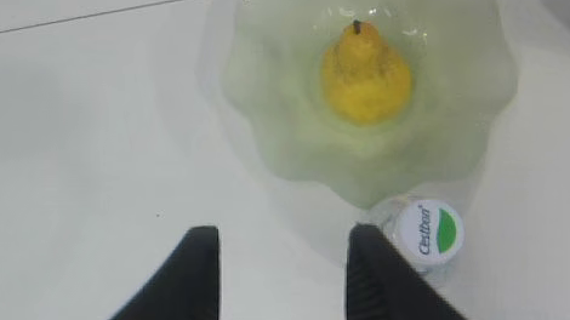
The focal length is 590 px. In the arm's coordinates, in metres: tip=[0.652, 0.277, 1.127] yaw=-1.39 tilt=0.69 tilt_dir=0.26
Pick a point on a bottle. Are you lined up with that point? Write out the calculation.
Bottle: pixel (423, 228)
Where the gripper would land if lowered straight down: (305, 303)
Gap right in the picture: about 0.060 m
Gap up in the picture: about 0.034 m
Picture right, in the arm's axes = (cos(yaw), sin(yaw)) = (cos(-1.39), sin(-1.39)) = (0.180, -0.984)
Picture up, in the arm's axes = (-sin(yaw), cos(yaw)) = (0.984, 0.180)
Move = gap right * picture right + gap up * picture up = 0.060 * (0.180, -0.984) + 0.034 * (0.984, 0.180) = (0.044, -0.053) m
New position = tip + move = (0.652, 0.277) + (0.044, -0.053) = (0.696, 0.224) m
Distance to move = sqrt(0.044^2 + (-0.053)^2) = 0.069 m
Lined up (within 0.02 m)? 0.069 >= 0.02, so no
